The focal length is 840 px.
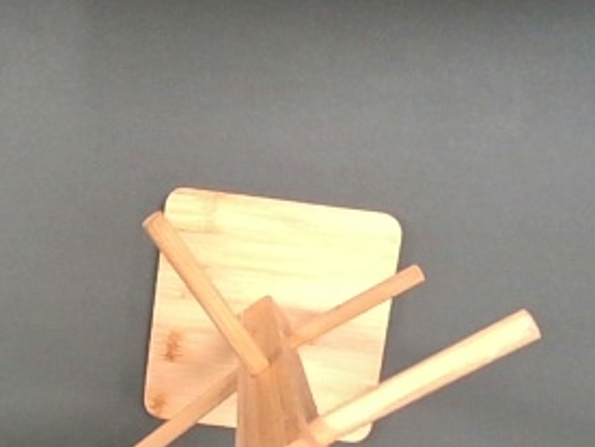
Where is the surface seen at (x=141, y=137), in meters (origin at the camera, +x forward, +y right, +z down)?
(0.581, -0.109, -0.059)

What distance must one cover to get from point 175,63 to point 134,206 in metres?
0.101

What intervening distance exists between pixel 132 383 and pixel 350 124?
0.778ft

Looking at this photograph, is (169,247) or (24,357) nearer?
(169,247)

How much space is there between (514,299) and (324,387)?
148mm

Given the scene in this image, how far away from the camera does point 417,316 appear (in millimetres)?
597

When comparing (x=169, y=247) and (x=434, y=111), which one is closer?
(x=169, y=247)

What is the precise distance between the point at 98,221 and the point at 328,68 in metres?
0.191

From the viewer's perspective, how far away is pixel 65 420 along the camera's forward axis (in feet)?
1.902

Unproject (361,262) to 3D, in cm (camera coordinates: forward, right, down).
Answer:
(58.6, 4.3, 2.8)

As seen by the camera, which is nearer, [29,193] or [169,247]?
[169,247]

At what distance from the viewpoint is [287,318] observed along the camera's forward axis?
582 millimetres

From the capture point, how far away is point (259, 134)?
0.587 metres

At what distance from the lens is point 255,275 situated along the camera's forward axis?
1.907 ft

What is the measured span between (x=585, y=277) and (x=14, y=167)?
16.07 inches

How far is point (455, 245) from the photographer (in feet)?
1.963

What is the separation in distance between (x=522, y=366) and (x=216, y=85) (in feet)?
0.961

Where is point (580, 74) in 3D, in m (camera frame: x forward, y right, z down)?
(0.602, 0.192, -0.100)

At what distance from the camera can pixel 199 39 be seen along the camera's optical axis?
583 millimetres

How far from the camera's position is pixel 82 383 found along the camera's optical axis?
1.904 feet

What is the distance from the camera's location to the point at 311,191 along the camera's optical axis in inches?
23.24
